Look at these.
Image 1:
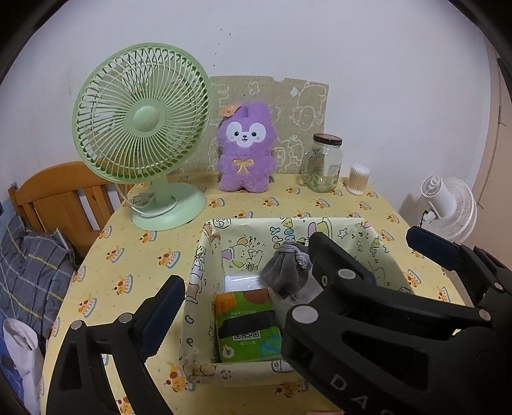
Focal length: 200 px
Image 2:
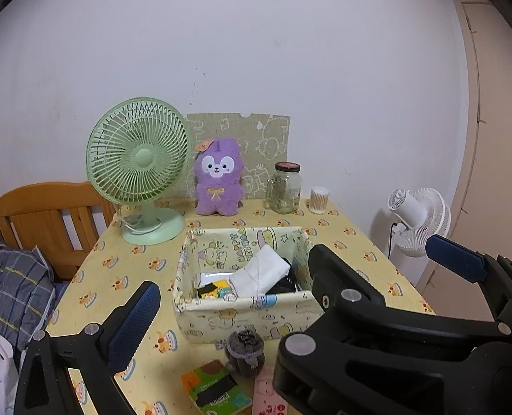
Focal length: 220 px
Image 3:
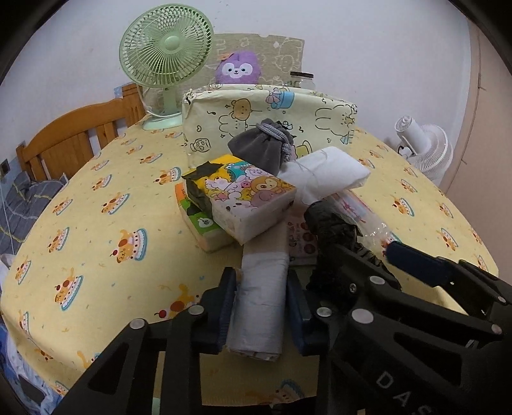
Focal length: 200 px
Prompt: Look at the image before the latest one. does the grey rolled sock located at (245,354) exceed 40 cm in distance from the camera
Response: No

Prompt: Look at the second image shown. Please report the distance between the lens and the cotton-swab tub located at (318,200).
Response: Approx. 64.5 cm

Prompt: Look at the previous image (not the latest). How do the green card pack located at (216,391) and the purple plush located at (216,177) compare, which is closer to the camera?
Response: The green card pack

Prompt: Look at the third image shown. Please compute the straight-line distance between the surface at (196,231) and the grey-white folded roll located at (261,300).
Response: Approx. 6.8 cm

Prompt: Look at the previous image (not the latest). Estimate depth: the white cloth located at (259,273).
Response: Approx. 31.8 cm

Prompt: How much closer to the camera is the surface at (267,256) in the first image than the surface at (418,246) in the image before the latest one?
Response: 40.1 cm

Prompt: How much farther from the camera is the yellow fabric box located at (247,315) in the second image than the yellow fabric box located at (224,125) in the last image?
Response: 4.3 cm

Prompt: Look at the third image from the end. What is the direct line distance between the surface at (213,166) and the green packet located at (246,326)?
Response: Approx. 47.3 cm

